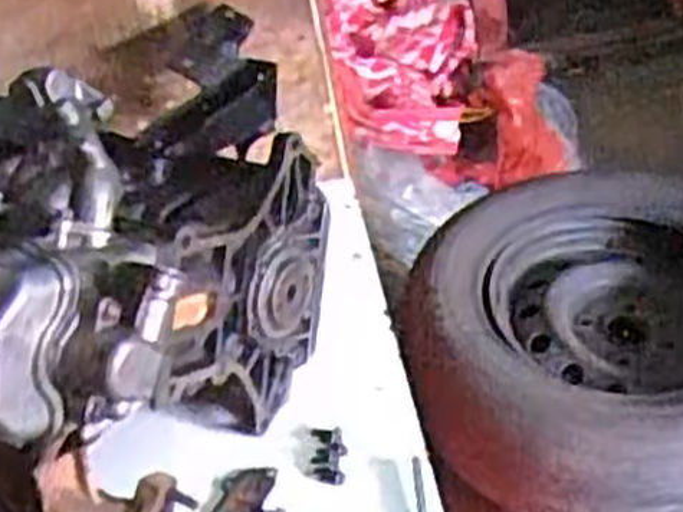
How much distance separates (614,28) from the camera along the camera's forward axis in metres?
2.296

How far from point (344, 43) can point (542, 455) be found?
120.9cm

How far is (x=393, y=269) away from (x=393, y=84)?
367 millimetres

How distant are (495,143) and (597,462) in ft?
3.625

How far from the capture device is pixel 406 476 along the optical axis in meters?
0.973

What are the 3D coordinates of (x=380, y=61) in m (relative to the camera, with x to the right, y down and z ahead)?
(0.078, -0.390, 2.137)

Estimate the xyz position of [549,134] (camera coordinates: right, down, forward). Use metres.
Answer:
(0.419, -0.244, 2.129)

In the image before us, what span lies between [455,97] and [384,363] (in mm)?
1151

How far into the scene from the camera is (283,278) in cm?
97.2

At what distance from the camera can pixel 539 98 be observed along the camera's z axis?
2.164 meters

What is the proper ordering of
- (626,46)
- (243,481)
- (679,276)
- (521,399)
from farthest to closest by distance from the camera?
(626,46) > (679,276) > (521,399) > (243,481)

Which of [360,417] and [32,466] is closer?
[32,466]

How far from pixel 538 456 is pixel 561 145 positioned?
1121 mm

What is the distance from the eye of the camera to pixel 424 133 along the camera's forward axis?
2.072 meters

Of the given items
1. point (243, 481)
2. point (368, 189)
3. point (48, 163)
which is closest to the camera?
point (48, 163)

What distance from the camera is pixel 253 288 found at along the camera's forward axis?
958 millimetres

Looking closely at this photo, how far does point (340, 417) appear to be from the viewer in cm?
102.5

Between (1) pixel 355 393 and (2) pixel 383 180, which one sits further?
(2) pixel 383 180

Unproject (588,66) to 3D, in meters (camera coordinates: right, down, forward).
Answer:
(0.533, -0.407, 2.267)

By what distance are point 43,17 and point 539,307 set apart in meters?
0.689

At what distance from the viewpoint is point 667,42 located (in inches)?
86.04

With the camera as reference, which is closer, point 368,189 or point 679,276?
point 679,276

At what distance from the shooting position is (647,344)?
1357 mm
